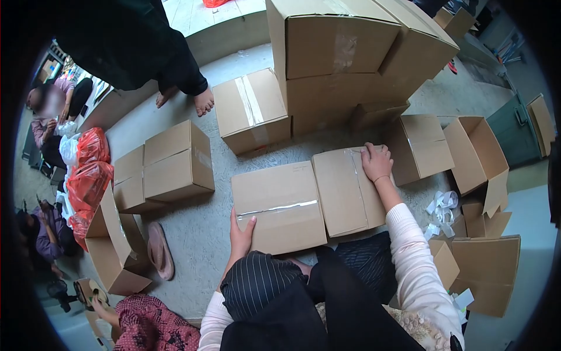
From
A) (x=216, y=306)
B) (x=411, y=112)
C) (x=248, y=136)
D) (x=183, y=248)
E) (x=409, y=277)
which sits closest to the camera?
(x=409, y=277)

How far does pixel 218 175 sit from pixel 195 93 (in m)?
0.443

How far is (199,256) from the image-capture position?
0.614 m

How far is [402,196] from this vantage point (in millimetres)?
633

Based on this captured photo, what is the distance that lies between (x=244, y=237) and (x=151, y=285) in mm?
690

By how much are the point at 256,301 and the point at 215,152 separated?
23.82 inches

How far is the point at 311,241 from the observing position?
1.479ft

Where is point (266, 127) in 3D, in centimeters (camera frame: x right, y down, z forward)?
(-7.2, -16.9, 53.2)

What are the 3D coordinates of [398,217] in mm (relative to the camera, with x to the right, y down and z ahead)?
(246, 79, 348)

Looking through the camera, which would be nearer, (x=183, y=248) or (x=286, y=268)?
(x=286, y=268)

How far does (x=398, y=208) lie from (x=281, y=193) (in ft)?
0.987

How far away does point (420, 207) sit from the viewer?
62.4 centimetres

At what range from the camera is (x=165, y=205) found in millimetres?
636

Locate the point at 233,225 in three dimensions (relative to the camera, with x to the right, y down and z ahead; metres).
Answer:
(-0.151, 0.114, 0.456)

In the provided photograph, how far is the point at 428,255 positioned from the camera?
0.250 meters

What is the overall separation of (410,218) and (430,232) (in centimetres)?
43.2

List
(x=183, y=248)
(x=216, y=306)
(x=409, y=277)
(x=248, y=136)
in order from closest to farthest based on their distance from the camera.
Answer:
1. (x=409, y=277)
2. (x=216, y=306)
3. (x=248, y=136)
4. (x=183, y=248)

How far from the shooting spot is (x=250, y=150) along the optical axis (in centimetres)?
67.0

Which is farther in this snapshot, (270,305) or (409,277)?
(409,277)

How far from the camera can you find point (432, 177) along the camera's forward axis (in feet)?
2.143

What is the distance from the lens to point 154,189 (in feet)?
1.627

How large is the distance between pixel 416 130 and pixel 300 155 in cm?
45.1
